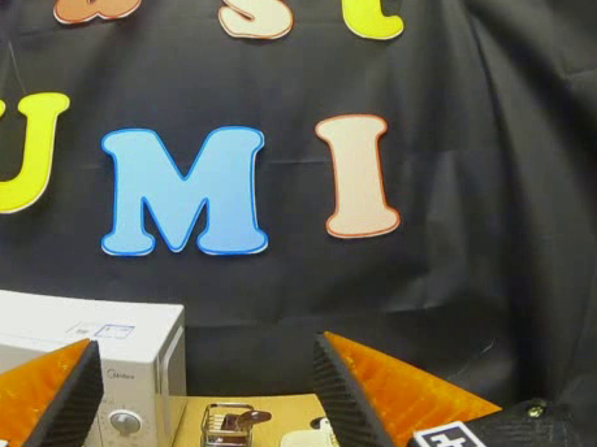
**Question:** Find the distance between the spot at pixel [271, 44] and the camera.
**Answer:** I'd say 88.1 centimetres.

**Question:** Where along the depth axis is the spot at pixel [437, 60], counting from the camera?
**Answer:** That's 92.3 centimetres.

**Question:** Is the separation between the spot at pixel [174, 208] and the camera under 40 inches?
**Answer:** yes

